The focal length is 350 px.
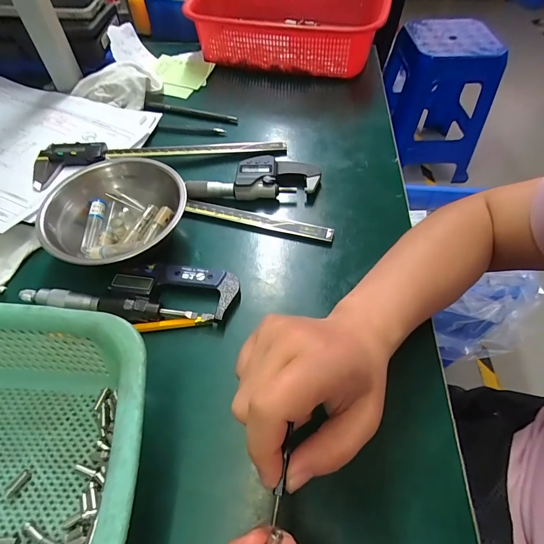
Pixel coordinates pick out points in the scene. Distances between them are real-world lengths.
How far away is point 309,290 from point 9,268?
280mm

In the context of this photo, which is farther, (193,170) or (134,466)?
(193,170)

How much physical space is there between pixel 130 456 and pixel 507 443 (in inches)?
13.05

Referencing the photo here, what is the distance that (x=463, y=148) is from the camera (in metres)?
1.28

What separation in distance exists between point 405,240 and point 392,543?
218 millimetres

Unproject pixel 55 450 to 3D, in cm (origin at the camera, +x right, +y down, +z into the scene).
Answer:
(-15.0, 12.3, 24.2)

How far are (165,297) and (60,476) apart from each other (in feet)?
0.48

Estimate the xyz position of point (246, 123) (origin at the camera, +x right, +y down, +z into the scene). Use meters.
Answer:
(-0.034, -0.195, 0.461)

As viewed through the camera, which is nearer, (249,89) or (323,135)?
(323,135)

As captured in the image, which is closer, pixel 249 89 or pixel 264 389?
pixel 264 389

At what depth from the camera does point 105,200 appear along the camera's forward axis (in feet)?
1.17

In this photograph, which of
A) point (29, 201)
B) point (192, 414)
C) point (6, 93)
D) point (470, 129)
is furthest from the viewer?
point (470, 129)

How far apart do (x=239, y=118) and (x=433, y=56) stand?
3.091 feet

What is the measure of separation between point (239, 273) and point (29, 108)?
0.39 meters

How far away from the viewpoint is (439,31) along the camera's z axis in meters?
1.14

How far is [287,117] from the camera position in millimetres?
483

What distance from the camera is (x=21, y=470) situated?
23.8 centimetres

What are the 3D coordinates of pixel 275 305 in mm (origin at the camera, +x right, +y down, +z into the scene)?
(3, 30, 311)

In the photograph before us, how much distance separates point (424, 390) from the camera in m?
0.26

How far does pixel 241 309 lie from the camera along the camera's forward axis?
31.0 cm

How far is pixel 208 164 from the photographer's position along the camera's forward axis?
1.354 ft

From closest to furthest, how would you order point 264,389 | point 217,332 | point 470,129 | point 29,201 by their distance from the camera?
1. point 264,389
2. point 217,332
3. point 29,201
4. point 470,129

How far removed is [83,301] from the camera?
0.30 m
